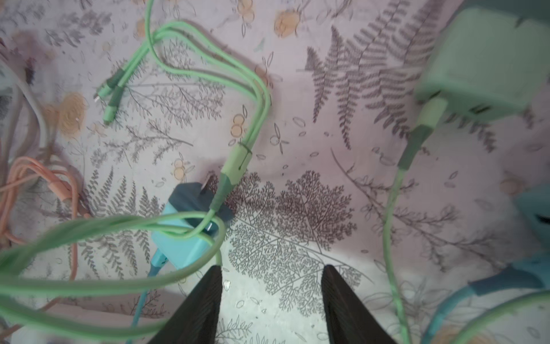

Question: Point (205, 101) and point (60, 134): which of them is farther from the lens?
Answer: Point (60, 134).

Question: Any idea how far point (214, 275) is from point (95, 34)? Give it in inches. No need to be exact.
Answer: 10 inches.

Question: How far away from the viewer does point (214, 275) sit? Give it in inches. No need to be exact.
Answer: 3 inches.

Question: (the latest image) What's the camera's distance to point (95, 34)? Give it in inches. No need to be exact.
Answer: 8 inches.

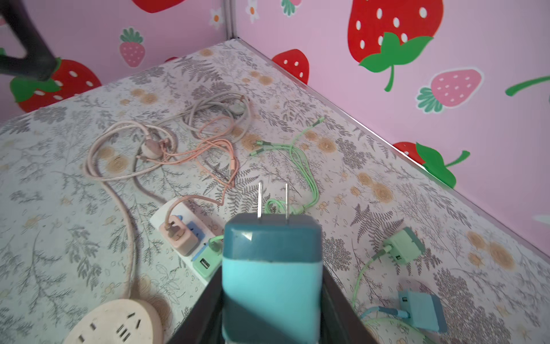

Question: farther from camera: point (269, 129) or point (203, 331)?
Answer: Point (269, 129).

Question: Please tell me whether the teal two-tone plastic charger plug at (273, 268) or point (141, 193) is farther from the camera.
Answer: Point (141, 193).

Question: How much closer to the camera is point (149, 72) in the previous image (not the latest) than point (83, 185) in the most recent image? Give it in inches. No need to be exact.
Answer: 7 inches.

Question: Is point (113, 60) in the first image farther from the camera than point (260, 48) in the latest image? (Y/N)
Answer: N.

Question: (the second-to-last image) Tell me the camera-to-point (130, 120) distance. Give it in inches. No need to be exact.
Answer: 7 inches.

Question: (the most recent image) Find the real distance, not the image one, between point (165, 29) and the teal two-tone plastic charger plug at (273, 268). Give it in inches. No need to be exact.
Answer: 28 inches.

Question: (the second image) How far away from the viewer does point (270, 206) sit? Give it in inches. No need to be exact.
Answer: 14 inches.

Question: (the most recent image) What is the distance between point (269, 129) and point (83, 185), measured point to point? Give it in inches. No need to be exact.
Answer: 15 inches.

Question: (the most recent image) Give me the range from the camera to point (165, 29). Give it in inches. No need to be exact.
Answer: 22 inches.

